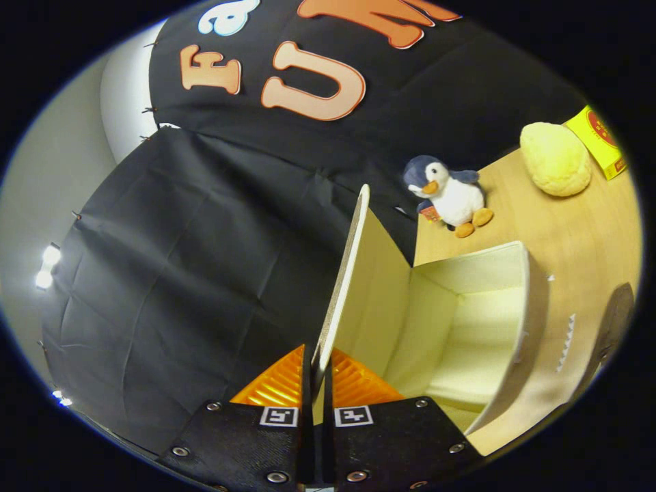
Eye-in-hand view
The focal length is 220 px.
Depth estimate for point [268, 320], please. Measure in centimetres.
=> 73.0 cm
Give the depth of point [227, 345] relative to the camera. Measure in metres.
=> 0.654 m
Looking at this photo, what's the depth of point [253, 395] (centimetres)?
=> 7.4 cm
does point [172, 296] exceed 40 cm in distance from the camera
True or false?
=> True
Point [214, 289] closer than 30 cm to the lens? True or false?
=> False
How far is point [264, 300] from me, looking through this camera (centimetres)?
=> 74.8 cm
